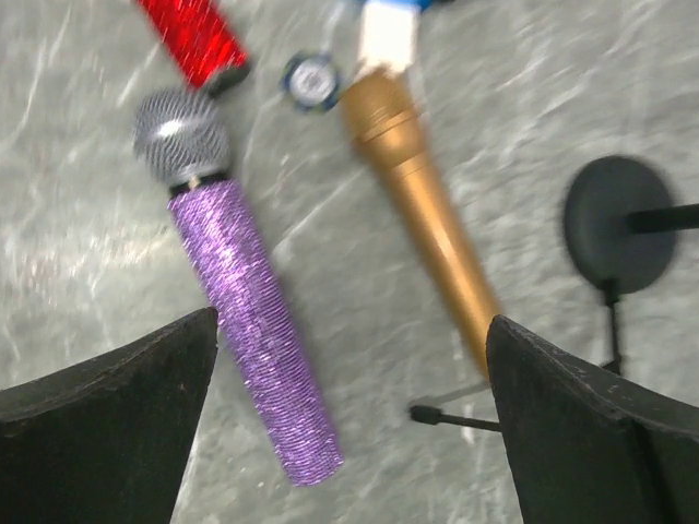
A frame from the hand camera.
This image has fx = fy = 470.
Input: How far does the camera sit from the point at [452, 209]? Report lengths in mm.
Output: about 305 mm
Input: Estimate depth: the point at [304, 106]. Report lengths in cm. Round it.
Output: about 31 cm
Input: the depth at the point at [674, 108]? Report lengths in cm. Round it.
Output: about 38 cm
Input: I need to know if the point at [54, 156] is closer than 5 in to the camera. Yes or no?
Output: no
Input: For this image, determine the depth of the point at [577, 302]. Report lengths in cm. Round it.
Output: about 36 cm
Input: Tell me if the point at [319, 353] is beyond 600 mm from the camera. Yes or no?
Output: no
